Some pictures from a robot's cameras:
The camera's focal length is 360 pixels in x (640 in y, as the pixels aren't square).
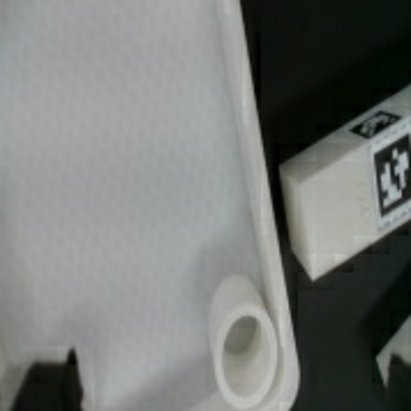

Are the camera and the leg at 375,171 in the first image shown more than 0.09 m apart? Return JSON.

{"value": true}

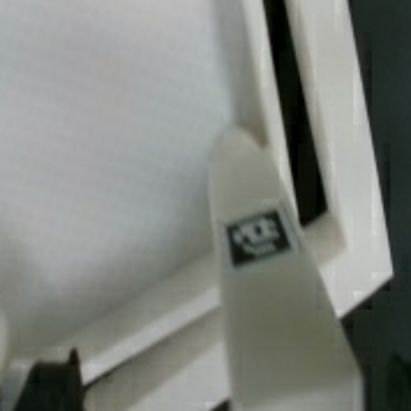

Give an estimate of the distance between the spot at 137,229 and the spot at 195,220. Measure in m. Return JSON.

{"value_m": 0.033}

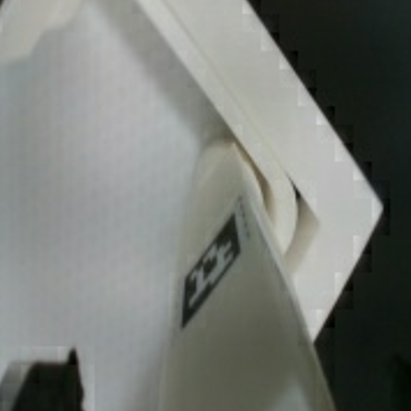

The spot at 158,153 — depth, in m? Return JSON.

{"value_m": 0.182}

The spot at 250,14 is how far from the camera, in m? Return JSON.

{"value_m": 0.149}

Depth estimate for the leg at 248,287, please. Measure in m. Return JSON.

{"value_m": 0.075}

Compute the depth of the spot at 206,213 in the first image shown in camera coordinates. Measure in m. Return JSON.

{"value_m": 0.205}

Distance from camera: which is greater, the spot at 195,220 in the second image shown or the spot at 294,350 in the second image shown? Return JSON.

{"value": "spot at 195,220 in the second image shown"}

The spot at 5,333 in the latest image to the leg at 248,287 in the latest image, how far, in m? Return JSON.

{"value_m": 0.168}

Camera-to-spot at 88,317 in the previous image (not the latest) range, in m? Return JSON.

{"value_m": 0.221}

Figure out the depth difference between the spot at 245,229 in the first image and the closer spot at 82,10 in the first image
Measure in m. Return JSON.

{"value_m": 0.028}

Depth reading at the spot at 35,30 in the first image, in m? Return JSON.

{"value_m": 0.181}

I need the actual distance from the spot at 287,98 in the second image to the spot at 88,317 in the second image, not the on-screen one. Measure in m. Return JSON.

{"value_m": 0.137}

